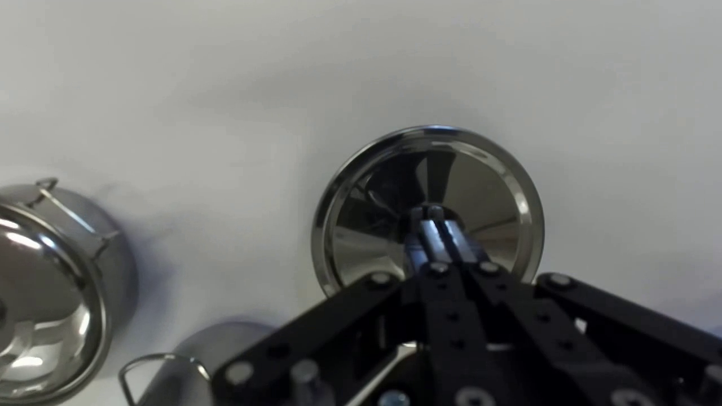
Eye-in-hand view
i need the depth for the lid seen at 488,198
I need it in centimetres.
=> 17.9 cm
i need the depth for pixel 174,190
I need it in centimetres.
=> 19.4 cm
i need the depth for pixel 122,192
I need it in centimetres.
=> 19.4 cm
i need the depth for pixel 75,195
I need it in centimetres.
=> 19.1 cm
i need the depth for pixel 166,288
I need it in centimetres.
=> 20.6 cm
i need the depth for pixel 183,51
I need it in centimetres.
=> 17.8 cm
